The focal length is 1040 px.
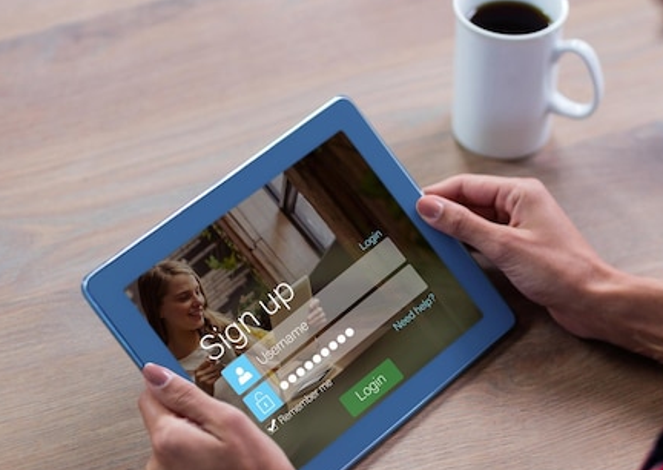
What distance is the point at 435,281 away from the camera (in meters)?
0.92

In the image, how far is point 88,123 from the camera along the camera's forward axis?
112 centimetres

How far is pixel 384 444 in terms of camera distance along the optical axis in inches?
34.6

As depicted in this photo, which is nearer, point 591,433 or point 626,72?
point 591,433

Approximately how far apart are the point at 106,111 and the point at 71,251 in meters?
0.18

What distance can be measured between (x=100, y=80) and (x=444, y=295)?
478 mm

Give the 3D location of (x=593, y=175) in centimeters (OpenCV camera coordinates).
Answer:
(27, -6, 106)

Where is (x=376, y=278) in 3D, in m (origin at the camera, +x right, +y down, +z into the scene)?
(0.04, 0.04, 0.90)

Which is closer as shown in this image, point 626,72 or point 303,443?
point 303,443

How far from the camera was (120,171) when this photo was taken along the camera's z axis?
1.08 meters

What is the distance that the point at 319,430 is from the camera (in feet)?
2.83

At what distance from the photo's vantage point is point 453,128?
1.10 m

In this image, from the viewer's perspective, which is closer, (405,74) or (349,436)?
(349,436)

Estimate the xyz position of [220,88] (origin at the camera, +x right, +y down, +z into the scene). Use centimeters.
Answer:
(-12, -16, 114)

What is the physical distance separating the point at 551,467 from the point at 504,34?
422 mm

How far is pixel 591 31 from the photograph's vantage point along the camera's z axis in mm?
1180

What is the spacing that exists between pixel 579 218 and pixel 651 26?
0.30 metres

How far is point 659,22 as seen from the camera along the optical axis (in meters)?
1.18

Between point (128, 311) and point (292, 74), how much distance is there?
0.41m

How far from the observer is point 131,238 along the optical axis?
1.03 meters

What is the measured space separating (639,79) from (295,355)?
538 millimetres
